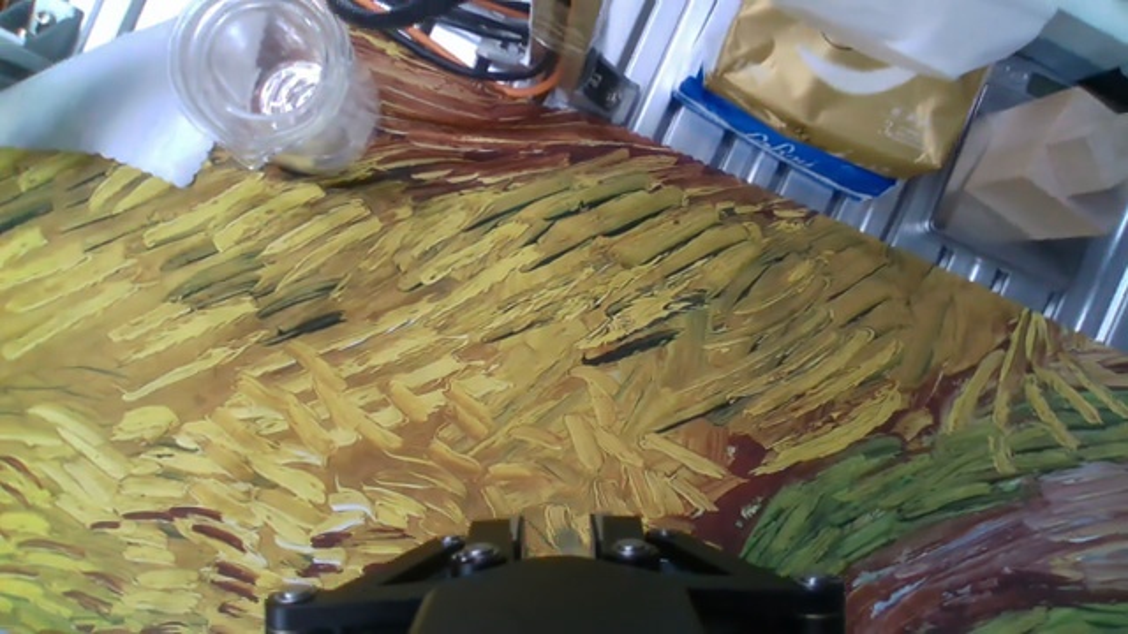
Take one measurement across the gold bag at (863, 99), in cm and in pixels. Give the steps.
True size ≈ 13.2 cm
Edges: (722, 55), (959, 130)
Size in pixels = √((959 - 722)² + (130 - 55)²) = 249 px
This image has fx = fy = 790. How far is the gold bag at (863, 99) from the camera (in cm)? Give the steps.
Depth = focal length · true size / size in pixels = 790 · 13.2 / 249 = 41.9 cm
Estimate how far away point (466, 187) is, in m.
0.490
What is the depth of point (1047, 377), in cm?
52.1
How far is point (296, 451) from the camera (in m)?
0.488
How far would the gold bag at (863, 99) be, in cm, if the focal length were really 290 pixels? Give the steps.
Depth = focal length · true size / size in pixels = 290 · 13.2 / 249 = 15.4 cm
